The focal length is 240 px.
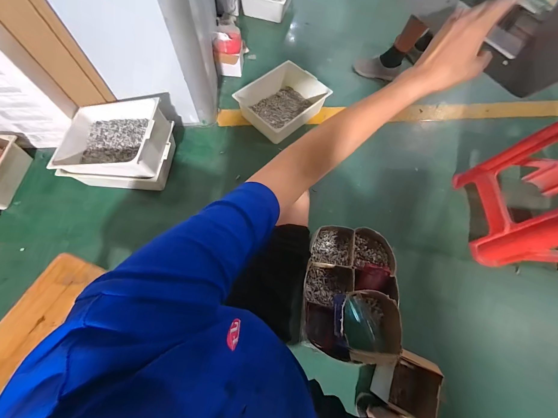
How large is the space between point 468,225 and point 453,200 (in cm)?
11.9

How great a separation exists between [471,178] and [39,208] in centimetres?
171.1

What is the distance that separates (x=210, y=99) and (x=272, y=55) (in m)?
0.662

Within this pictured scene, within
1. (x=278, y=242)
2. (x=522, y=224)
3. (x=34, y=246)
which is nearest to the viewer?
(x=278, y=242)

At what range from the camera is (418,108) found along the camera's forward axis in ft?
3.965

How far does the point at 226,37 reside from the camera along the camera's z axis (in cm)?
112.7

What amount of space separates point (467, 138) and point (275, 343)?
1251 mm

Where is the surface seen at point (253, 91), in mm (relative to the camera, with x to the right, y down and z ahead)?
(-126, -583, 1175)

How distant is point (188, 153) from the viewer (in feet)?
3.461

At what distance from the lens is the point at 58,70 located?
0.804 metres

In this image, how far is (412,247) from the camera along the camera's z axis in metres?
1.038

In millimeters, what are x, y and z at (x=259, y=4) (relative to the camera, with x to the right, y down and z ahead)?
(-117, -1198, 1394)

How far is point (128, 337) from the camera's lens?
159mm

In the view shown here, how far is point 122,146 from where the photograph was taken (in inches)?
34.74

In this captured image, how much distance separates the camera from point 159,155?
0.890 metres

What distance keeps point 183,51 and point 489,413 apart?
4.891 feet

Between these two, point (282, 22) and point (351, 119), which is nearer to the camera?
point (351, 119)

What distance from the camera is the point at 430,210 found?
998 millimetres

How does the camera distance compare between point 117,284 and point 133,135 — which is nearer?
point 117,284

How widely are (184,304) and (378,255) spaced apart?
0.757 metres

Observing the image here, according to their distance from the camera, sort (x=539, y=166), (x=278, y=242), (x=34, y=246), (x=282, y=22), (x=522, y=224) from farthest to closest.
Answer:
(x=282, y=22)
(x=539, y=166)
(x=34, y=246)
(x=522, y=224)
(x=278, y=242)

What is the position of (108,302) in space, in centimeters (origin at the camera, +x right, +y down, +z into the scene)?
(-11.8, 6.5, 16.5)

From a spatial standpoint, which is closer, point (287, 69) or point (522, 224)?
point (522, 224)
